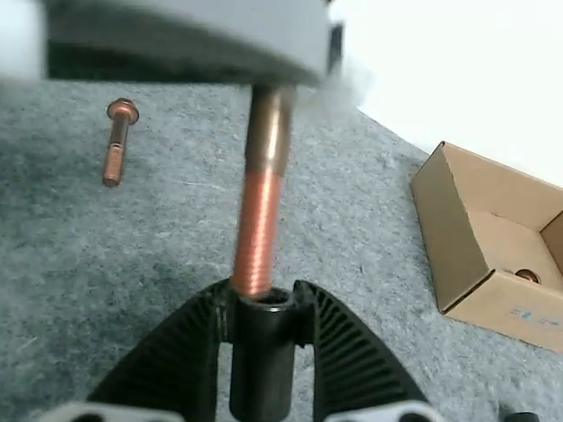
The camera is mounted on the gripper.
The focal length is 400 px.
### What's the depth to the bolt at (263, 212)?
111 mm

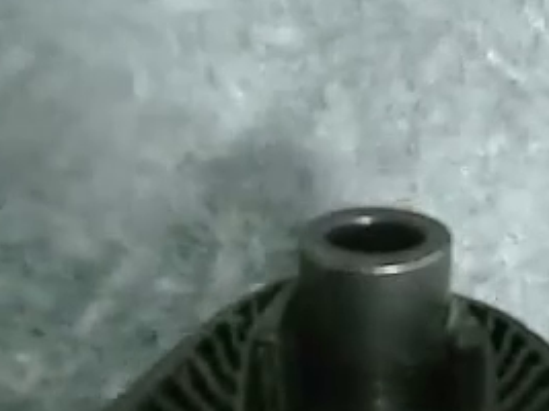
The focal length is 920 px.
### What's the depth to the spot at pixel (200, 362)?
110 mm

